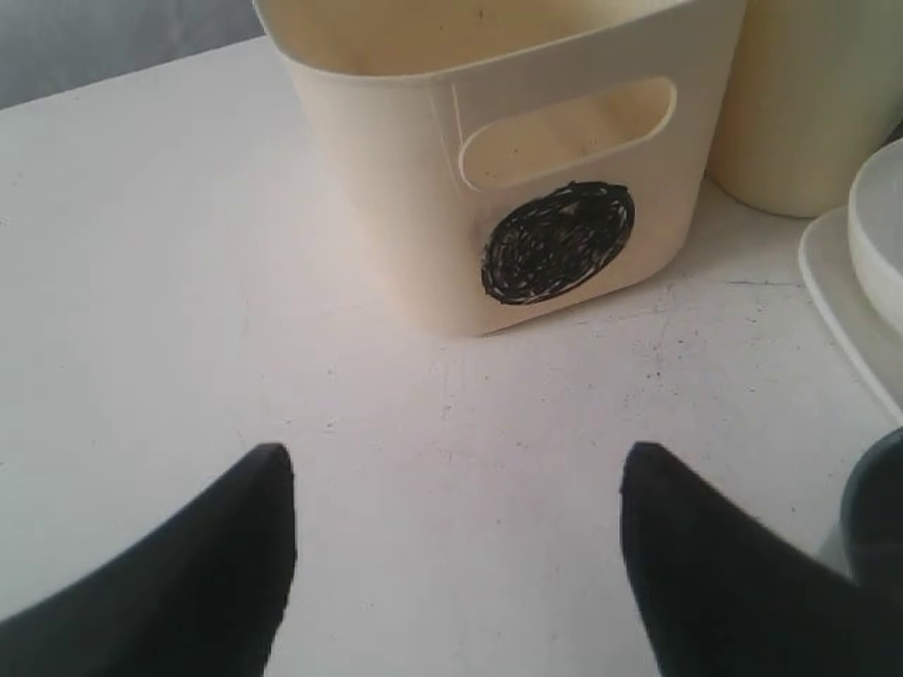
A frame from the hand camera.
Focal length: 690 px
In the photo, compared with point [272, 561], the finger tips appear higher.
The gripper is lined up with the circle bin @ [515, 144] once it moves 3.7 centimetres to the right and 1.7 centimetres up.
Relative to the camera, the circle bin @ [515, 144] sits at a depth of 41.6 centimetres.
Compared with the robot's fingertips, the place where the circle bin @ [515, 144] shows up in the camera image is higher.
